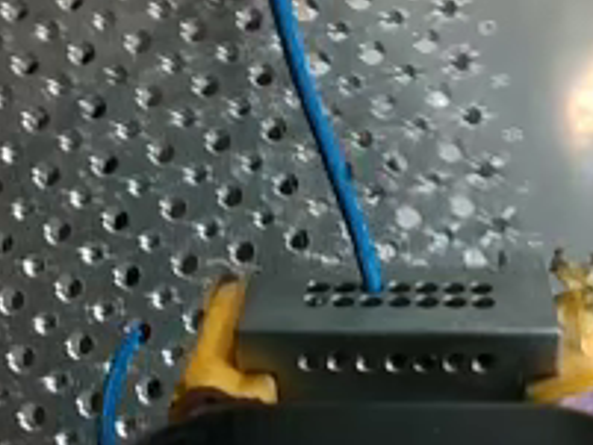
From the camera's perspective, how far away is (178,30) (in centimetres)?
32.5

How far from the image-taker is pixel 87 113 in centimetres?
32.8

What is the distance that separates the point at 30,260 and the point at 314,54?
123 mm

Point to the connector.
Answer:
[393, 325]

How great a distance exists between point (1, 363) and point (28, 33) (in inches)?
4.57

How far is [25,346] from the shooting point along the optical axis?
0.315 meters

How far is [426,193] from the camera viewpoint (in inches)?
12.25

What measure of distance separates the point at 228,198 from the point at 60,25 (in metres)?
0.086

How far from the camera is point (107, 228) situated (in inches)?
12.56

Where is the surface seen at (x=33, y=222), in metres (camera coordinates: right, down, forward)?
(-0.091, 0.000, 0.320)

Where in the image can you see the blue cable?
(311, 104)

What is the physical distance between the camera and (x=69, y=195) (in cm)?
32.1

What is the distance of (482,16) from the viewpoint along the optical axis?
1.044ft

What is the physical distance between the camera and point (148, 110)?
322 millimetres

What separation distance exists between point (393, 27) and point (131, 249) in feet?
0.400

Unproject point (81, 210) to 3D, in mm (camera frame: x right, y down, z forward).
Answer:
(-75, -4, 320)
